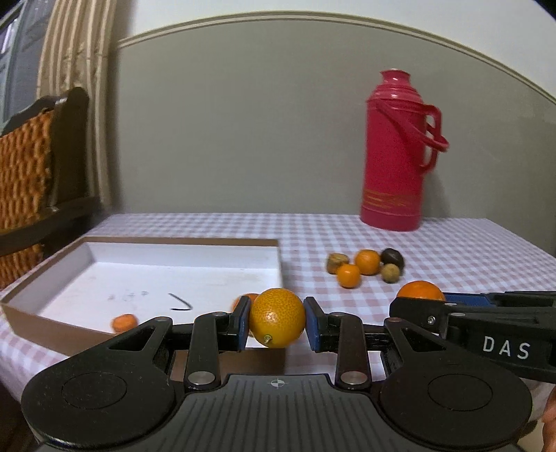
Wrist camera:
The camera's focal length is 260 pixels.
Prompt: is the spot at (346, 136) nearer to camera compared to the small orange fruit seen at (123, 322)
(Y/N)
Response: N

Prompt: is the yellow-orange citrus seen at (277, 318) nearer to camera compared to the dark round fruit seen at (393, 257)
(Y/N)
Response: Y

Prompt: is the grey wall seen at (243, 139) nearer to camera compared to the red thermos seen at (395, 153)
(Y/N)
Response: N

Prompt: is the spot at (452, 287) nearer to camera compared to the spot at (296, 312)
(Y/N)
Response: N

